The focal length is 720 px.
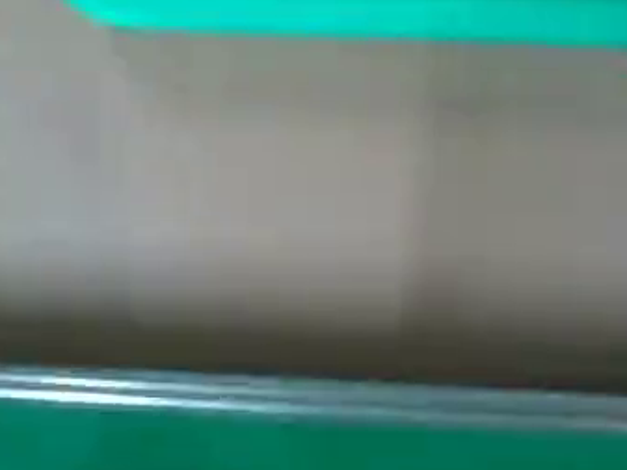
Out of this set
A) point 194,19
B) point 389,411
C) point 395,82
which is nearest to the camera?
point 389,411

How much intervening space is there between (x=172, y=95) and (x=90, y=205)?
0.178 ft

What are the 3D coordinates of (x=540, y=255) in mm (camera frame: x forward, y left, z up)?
(277, -87, -8)

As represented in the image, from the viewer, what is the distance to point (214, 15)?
0.241m

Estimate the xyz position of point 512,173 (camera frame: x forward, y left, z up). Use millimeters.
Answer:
(274, -75, 23)

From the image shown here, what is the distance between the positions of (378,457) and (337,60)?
14.5 cm

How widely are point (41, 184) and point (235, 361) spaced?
10.4 cm

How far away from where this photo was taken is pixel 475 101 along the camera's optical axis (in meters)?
0.272

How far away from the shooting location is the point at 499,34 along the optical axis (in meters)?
0.236

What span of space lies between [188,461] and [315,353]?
0.079 meters

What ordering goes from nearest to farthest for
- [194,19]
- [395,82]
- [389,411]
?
[389,411] → [194,19] → [395,82]

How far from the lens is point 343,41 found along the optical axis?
27.2 cm

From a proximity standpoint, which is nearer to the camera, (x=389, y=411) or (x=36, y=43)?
(x=389, y=411)

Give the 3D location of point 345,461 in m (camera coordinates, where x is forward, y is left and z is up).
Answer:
(0.222, -0.010, -0.071)

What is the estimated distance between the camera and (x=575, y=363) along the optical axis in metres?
0.282

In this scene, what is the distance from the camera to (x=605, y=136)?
270 millimetres

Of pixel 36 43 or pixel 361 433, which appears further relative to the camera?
pixel 36 43

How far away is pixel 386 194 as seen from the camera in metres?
0.278

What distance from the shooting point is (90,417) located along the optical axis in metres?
0.224

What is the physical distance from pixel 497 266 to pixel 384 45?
3.71 inches

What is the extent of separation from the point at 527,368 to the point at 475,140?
0.092 metres

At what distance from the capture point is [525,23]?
234 mm
